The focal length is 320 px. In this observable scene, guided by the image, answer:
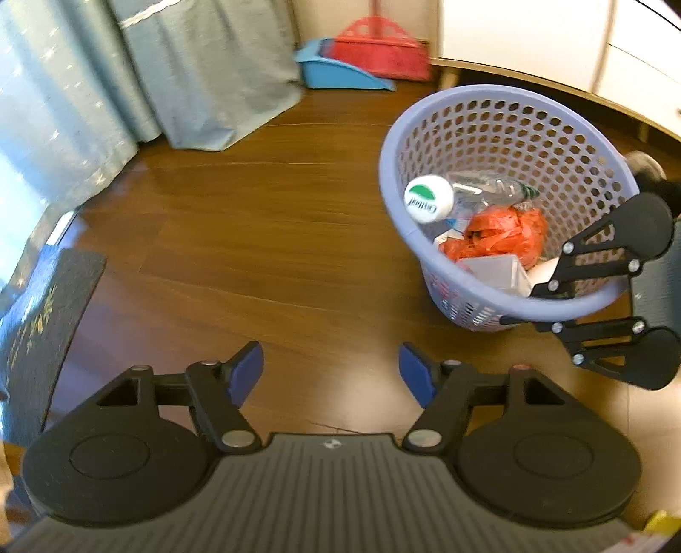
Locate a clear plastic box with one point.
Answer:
(498,272)

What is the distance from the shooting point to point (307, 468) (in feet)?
0.172

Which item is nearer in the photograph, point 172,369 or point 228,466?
point 228,466

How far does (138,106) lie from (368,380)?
742mm

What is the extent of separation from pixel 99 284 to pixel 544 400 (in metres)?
0.643

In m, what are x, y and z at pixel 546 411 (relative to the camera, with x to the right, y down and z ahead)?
(0.052, 0.035, 0.061)

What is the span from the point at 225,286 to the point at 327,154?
326mm

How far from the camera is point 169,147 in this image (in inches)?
27.38

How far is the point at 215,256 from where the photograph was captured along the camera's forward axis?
0.466m

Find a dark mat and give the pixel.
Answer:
(38, 332)

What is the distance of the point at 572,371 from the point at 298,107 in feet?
2.580

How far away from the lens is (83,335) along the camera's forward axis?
413 mm

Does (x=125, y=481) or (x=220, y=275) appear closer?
(x=125, y=481)

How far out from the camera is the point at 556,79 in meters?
0.474

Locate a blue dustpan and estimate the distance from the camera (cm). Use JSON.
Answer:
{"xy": [340, 72], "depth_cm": 69.4}

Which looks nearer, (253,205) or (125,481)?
(125,481)

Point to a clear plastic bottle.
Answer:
[476, 196]

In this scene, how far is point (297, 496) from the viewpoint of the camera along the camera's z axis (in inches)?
1.76

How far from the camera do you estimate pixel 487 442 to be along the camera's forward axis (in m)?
0.055

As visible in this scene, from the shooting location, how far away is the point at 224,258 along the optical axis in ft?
1.521

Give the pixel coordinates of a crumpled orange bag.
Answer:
(498, 234)

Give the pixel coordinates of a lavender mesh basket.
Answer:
[385, 179]

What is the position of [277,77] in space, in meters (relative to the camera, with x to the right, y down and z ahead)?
(-0.144, -0.461, 0.633)
